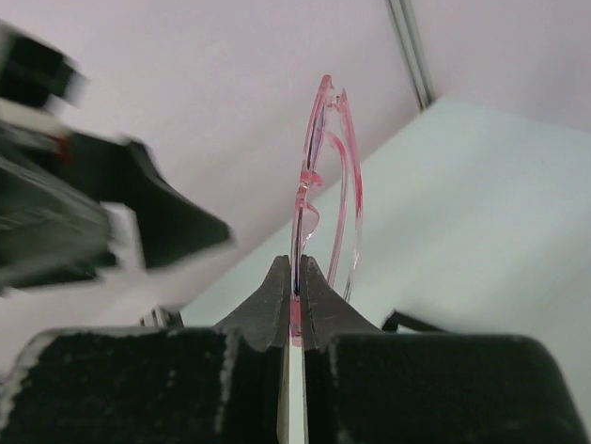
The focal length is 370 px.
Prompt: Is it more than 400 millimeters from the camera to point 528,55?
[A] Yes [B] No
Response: A

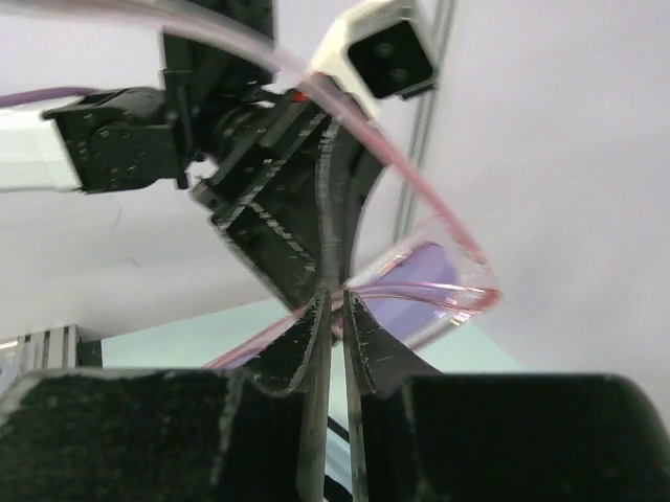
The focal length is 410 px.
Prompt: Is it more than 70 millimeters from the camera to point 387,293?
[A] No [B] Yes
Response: B

